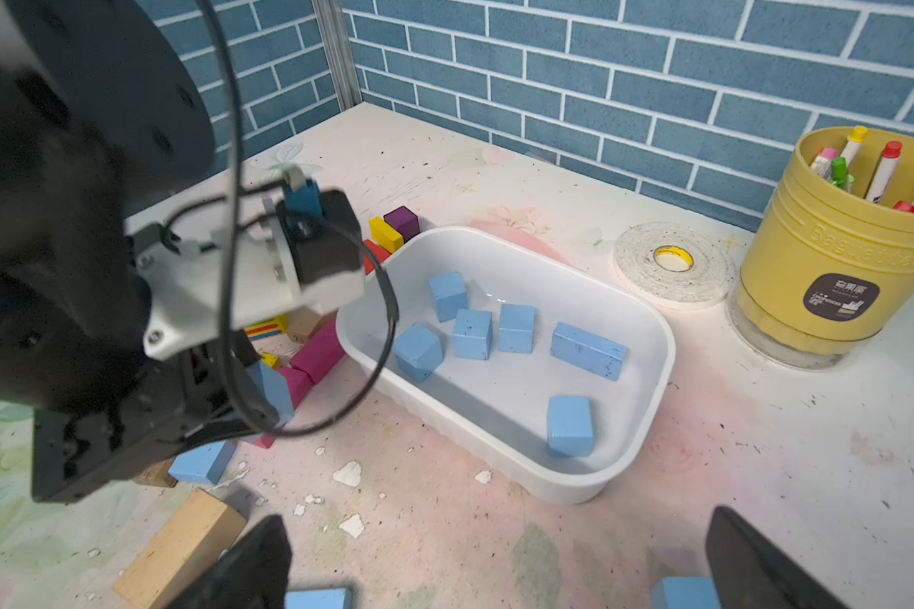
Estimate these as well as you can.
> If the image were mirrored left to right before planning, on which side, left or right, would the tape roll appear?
left
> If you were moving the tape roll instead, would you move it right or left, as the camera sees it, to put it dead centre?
left
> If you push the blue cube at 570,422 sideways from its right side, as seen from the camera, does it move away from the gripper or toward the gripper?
toward the gripper
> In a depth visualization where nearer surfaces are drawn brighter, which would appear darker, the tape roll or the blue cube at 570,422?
the tape roll
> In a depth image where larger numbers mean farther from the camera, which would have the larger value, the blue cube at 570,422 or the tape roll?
the tape roll
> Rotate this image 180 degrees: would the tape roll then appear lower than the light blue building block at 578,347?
yes
